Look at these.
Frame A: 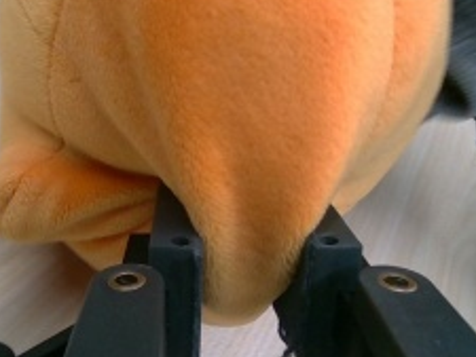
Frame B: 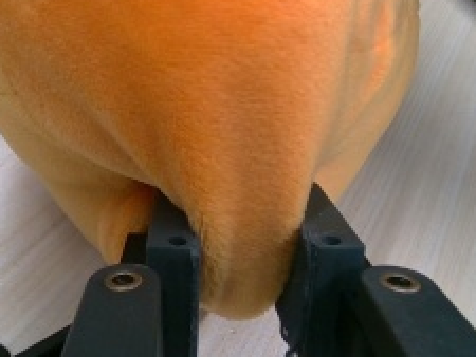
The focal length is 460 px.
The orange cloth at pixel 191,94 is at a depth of 7 cm.
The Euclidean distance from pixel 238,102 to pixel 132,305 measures 3 cm.
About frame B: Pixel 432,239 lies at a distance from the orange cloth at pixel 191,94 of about 15 cm.
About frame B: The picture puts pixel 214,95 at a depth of 7 cm.
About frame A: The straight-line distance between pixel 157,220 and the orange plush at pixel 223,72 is 3 cm.
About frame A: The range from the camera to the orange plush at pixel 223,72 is 7 cm.
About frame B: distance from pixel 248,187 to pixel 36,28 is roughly 4 cm
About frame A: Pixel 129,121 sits 8 cm from the camera.
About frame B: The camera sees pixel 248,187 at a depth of 8 cm.
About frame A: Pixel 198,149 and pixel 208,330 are 9 cm apart.
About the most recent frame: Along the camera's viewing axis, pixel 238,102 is 7 cm out.
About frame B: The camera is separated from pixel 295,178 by 8 cm.
